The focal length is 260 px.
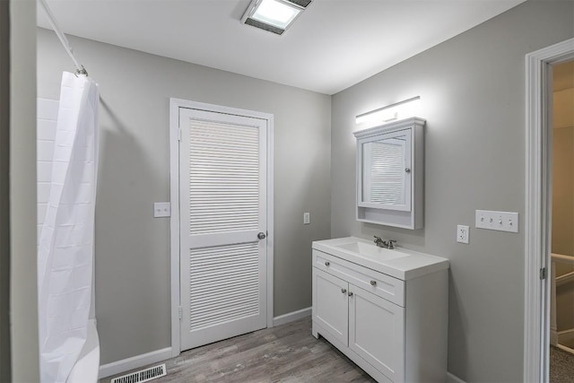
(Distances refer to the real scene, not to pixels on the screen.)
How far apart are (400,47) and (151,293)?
9.10 feet

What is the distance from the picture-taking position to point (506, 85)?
1624mm

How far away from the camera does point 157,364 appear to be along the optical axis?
6.97ft

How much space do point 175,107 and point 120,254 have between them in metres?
1.25

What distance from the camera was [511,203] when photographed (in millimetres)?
1600

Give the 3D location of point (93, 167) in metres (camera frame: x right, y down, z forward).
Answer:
(-1.12, -0.14, 1.54)

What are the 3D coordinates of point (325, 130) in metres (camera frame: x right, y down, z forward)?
(0.44, -0.71, 3.07)

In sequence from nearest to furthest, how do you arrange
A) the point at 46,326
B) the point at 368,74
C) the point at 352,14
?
the point at 46,326 → the point at 352,14 → the point at 368,74

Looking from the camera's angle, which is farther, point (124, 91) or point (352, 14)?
point (124, 91)

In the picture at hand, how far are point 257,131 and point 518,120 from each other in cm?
198

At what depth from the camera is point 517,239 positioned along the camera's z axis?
1577 mm

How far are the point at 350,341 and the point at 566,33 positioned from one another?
2.35 m

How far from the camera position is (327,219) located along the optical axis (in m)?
3.07

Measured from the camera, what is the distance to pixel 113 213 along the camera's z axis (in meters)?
2.01

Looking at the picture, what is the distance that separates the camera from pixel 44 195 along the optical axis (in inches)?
56.3

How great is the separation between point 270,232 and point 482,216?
1758 mm

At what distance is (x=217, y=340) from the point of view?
2.43 meters

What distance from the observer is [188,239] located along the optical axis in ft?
7.54

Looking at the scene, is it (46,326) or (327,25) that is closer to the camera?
(46,326)

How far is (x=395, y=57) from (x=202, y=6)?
154 centimetres

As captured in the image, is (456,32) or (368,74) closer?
(456,32)

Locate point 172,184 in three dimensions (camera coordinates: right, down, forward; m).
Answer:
(-0.96, -0.06, 2.22)

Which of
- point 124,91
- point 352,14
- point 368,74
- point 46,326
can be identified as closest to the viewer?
point 46,326
